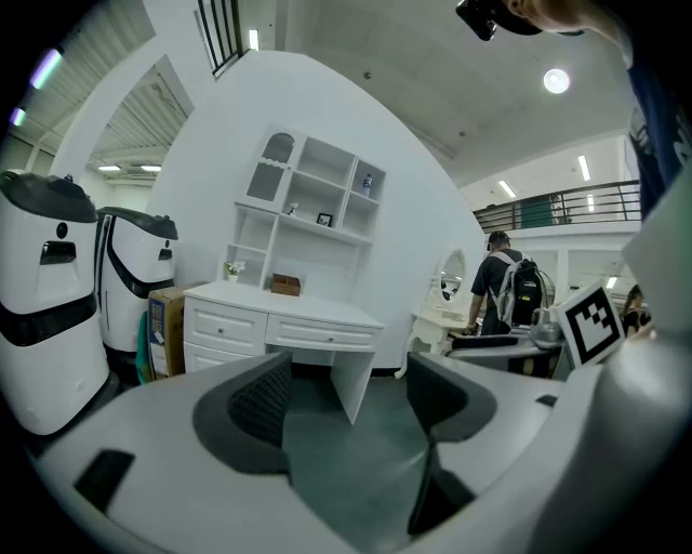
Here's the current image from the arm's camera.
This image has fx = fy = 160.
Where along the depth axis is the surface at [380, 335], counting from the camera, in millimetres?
It's about 867 mm away.
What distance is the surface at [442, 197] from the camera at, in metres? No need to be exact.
The surface at [442, 197] sits about 1.69 m away.
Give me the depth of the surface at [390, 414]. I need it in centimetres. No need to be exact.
The surface at [390, 414] sits about 102 cm away.
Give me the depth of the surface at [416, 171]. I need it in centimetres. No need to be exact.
It's roughly 154 cm from the lens.
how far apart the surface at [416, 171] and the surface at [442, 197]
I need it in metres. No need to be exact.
They're about 0.46 m apart.
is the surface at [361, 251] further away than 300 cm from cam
No
